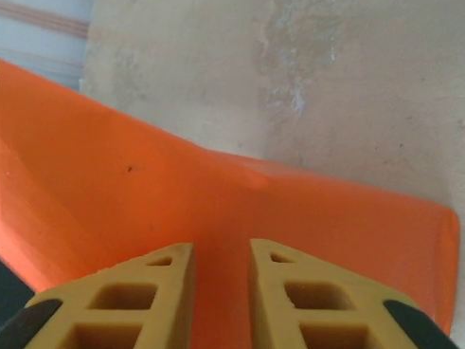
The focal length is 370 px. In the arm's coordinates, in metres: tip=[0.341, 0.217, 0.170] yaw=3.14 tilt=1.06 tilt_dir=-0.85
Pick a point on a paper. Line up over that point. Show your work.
Paper: pixel (156, 182)
Where the gripper would land: (417, 240)
Error right in the picture ~ -0.010 m
Error up in the picture ~ 0.018 m
Picture right, in the arm's axes = (cos(yaw), sin(yaw)) = (cos(3.14), sin(3.14)) = (-1.000, 0.002)
Picture up, in the arm's axes = (-sin(yaw), cos(yaw)) = (-0.002, -1.000)
Move = error right * picture right + error up * picture up = -0.010 * (-1.000, 0.002) + 0.018 * (-0.002, -1.000) = (0.010, -0.018) m
New position = tip + move = (0.341, 0.217) + (0.010, -0.018) = (0.351, 0.199) m
Length of the move = sqrt(0.010**2 + (-0.018)**2) = 0.021 m
Already lined up (within 0.02 m)? 0.021 >= 0.02, so no
